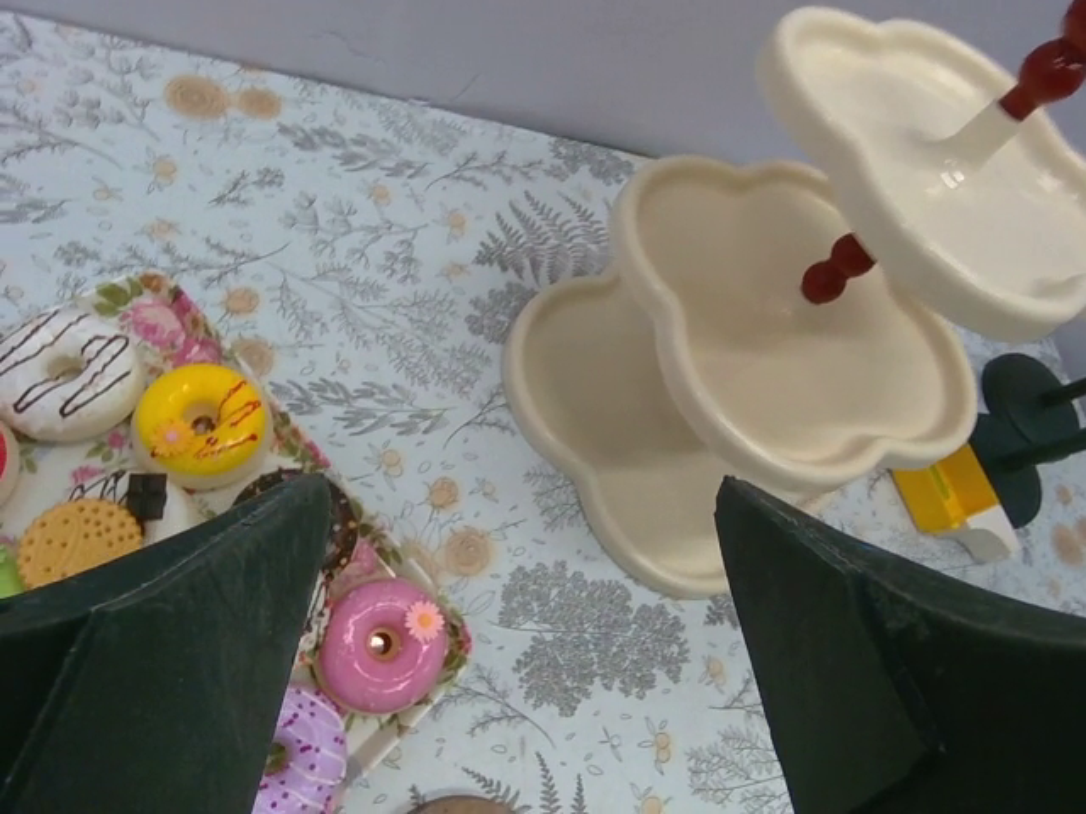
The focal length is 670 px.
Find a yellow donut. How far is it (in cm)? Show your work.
Location: (201, 423)
Edge pixels: (142, 395), (262, 455)
Apparent size = √((262 - 142)² + (455 - 395)²) = 134 px
Actual size ≈ 6.7 cm
Depth = focal length · actual size / apparent size = 670 · 6.7 / 134 = 33.5 cm
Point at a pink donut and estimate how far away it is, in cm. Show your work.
Location: (379, 660)
Edge pixels: (364, 713), (405, 580)
Apparent size = √((405 - 364)² + (713 - 580)²) = 139 px
Actual size ≈ 6.7 cm
Depth = focal length · actual size / apparent size = 670 · 6.7 / 139 = 32.3 cm
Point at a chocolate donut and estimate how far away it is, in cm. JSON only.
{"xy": [345, 524], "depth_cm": 35.2}
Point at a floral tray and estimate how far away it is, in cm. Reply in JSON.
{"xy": [148, 306], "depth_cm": 38.6}
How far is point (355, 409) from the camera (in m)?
0.41
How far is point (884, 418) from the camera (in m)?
0.37
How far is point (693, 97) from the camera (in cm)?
54.6
